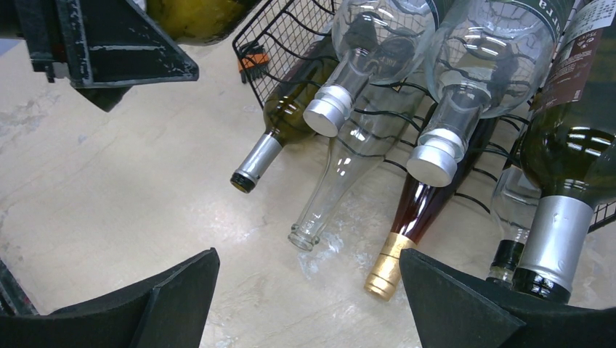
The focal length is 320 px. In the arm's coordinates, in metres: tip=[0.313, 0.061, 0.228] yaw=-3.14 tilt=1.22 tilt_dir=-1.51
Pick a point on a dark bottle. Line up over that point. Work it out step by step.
Dark bottle: pixel (197, 22)
Spot straight below the gripper: (337, 304)
Offset right in the picture ≈ -0.084 m
Offset up in the picture ≈ 0.177 m
Picture right, in the arm's axes = (cos(yaw), sin(yaw)) = (cos(-3.14), sin(-3.14)) = (-1.000, -0.002)
Picture up, in the arm's axes = (-sin(yaw), cos(yaw)) = (0.002, -1.000)
Move = offset right × picture right + offset up × picture up = -0.084 × (-1.000, -0.002) + 0.177 × (0.002, -1.000) = (0.084, -0.177) m
New position = tip + move = (0.313, 0.061) + (0.084, -0.177) = (0.397, -0.116) m
Length of the move = √(0.084² + (-0.177)²) = 0.196 m
Lined up before the move (within 0.02 m)? 0.196 ≥ 0.02, so no
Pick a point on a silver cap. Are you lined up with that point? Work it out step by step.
Silver cap: pixel (431, 164)
Spot straight below the gripper: (337, 304)
Offset right in the picture ≈ 0.076 m
Offset up in the picture ≈ 0.071 m
Picture right, in the arm's axes = (cos(yaw), sin(yaw)) = (cos(-3.14), sin(-3.14)) = (-1.000, -0.002)
Picture up, in the arm's axes = (-sin(yaw), cos(yaw)) = (0.002, -1.000)
Move = offset right × picture right + offset up × picture up = 0.076 × (-1.000, -0.002) + 0.071 × (0.002, -1.000) = (-0.076, -0.071) m
New position = tip + move = (0.313, 0.061) + (-0.076, -0.071) = (0.237, -0.010) m
Length of the move = √((-0.076)² + (-0.071)²) = 0.104 m
Lined up (within 0.02 m)? 0.104 ≥ 0.02, so no
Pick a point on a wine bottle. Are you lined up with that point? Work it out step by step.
Wine bottle: pixel (567, 151)
Spot straight below the gripper: (337, 304)
Offset right in the picture ≈ 0.168 m
Offset up in the picture ≈ 0.077 m
Picture right, in the arm's axes = (cos(yaw), sin(yaw)) = (cos(-3.14), sin(-3.14)) = (-1.000, -0.002)
Picture up, in the arm's axes = (-sin(yaw), cos(yaw)) = (0.002, -1.000)
Move = offset right × picture right + offset up × picture up = 0.168 × (-1.000, -0.002) + 0.077 × (0.002, -1.000) = (-0.168, -0.077) m
New position = tip + move = (0.313, 0.061) + (-0.168, -0.077) = (0.145, -0.016) m
Length of the move = √((-0.168)² + (-0.077)²) = 0.185 m
Lined up (within 0.02 m)? 0.185 ≥ 0.02, so no
